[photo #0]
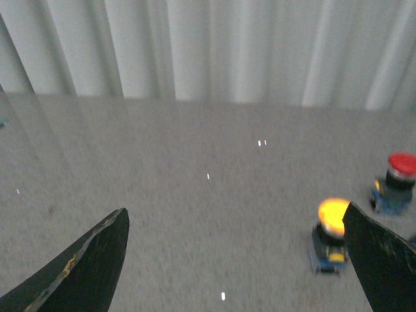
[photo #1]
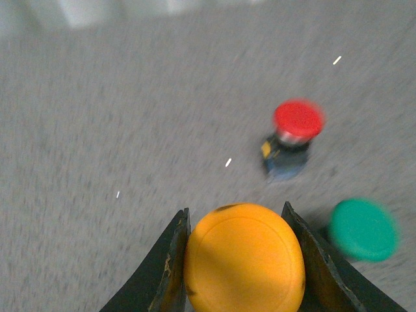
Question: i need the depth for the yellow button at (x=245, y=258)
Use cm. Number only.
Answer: 7.6

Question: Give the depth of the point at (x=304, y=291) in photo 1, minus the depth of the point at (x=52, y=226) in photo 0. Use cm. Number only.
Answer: -27.0

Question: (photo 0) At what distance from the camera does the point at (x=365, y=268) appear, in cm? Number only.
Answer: 8.7

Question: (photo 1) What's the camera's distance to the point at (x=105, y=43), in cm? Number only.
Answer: 40.7

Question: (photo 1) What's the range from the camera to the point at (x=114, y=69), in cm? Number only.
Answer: 36.8

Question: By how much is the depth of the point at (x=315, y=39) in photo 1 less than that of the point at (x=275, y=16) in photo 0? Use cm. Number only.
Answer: 15.4

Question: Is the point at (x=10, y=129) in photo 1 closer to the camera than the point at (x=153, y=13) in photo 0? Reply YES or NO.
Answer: YES

